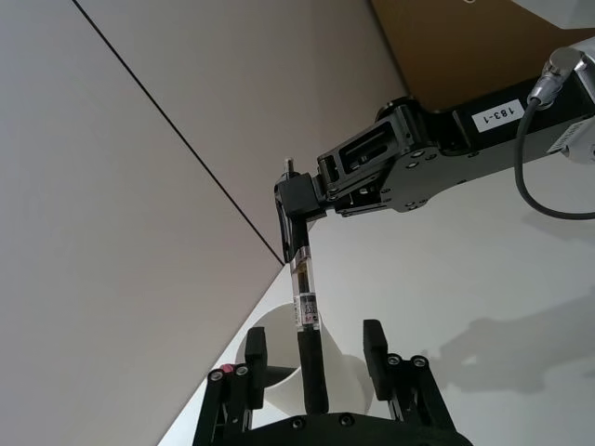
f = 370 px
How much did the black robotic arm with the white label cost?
The photo doesn't show what the arm cost, so I can't tell.
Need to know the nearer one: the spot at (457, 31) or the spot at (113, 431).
spot at (113, 431)
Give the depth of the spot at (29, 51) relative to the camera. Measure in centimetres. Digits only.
38.4
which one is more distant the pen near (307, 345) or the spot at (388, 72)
spot at (388, 72)
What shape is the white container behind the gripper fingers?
Round, like a cylinder
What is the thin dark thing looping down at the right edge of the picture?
A cable
